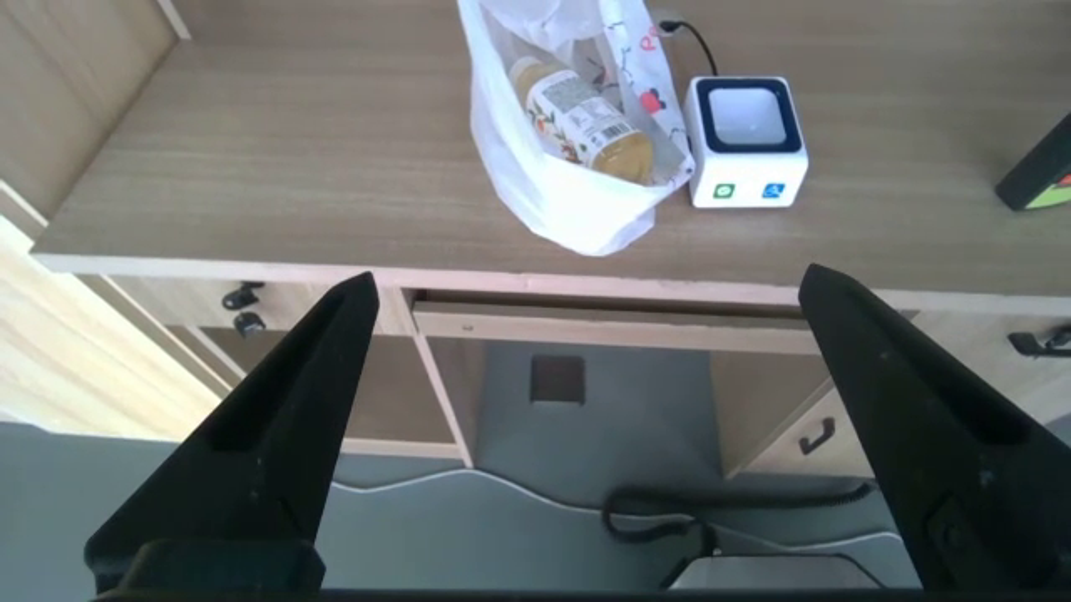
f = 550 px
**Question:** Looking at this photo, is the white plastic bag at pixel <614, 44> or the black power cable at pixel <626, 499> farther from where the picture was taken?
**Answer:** black power cable

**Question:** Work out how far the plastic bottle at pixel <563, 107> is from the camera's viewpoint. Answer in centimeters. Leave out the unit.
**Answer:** 50.1

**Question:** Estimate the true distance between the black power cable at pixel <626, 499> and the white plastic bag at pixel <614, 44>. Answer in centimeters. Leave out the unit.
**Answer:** 84.0

